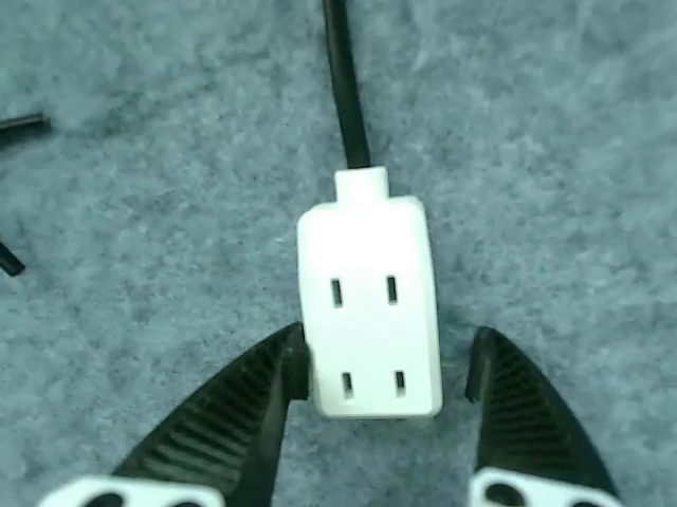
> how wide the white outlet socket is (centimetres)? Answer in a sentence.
The true width of the white outlet socket is 3.0 cm.
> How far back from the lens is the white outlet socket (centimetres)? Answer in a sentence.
The picture puts the white outlet socket at a depth of 10.4 cm.
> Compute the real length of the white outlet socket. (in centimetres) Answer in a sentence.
The object referred to as the white outlet socket is roughly 5.7 cm long.
